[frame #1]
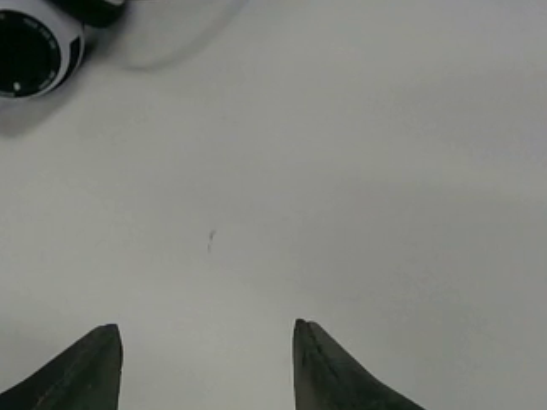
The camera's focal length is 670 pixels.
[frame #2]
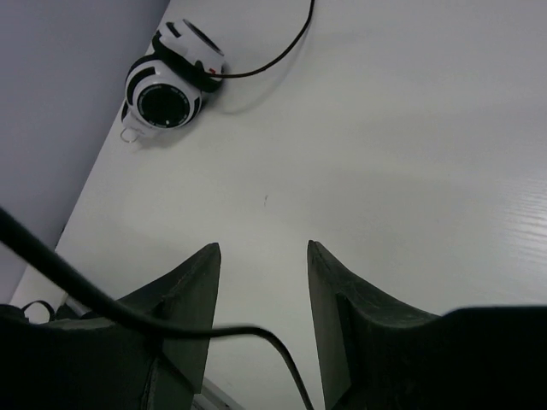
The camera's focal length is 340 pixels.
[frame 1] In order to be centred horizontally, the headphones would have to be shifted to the right.
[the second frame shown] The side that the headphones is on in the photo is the left.
